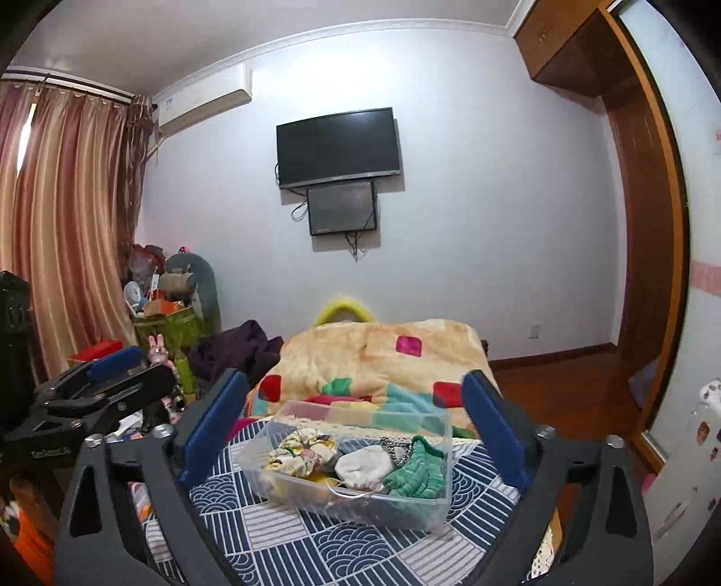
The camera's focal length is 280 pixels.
### Checking: how far is point (548, 125) from my camera right now, in m? Round it.
1.2 metres.

### Report the depth value at point (162, 255). In m, please. Round it.
1.7 metres.

### What is the depth separation between point (440, 492) and point (371, 358), the farther of the two, in m? Round it.
0.6 metres.

### How far away does point (155, 169) sit from the point where this was shot, in m? Round it.
1.7 metres.

### Camera distance of point (535, 115), in m? Round it.
1.2 metres.

### Find the distance between point (239, 244) and the camera. In m, please. Round it.
1.7 metres.

